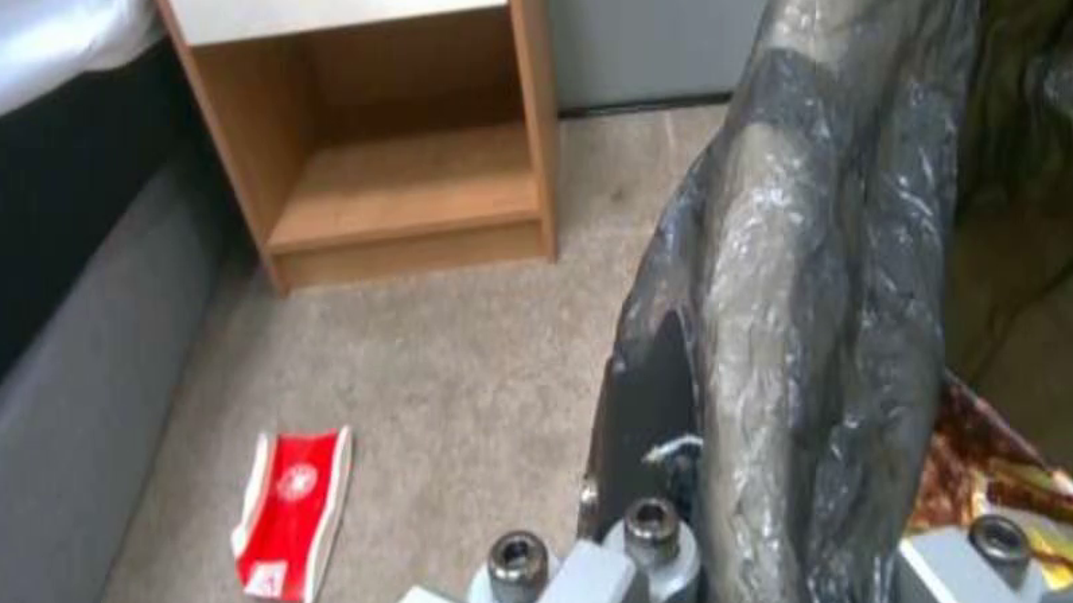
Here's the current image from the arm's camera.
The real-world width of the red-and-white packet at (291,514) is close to 105 mm.
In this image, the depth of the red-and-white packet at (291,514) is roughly 675 mm.
